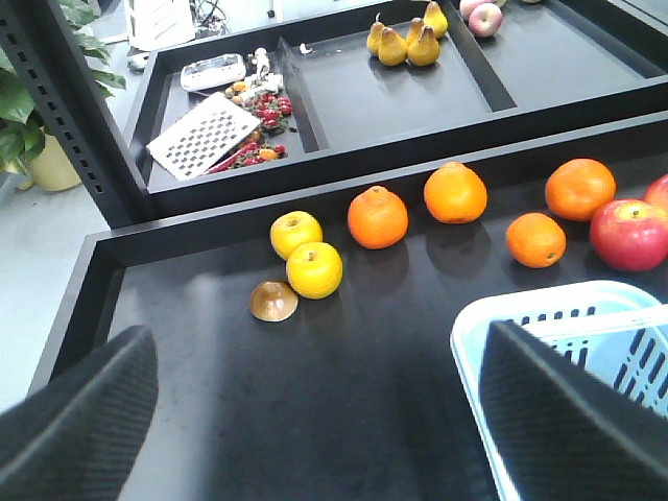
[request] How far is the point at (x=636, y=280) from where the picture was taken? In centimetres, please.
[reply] roughly 67.2 cm
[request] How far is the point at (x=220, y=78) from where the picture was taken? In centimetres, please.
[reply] roughly 129.4 cm
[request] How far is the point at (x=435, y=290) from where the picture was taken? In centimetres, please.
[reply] roughly 72.4 cm
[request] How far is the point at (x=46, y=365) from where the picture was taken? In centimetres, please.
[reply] roughly 65.1 cm
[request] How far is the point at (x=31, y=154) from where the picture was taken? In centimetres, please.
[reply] roughly 201.1 cm
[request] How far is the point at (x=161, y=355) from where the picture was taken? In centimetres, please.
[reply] roughly 71.8 cm
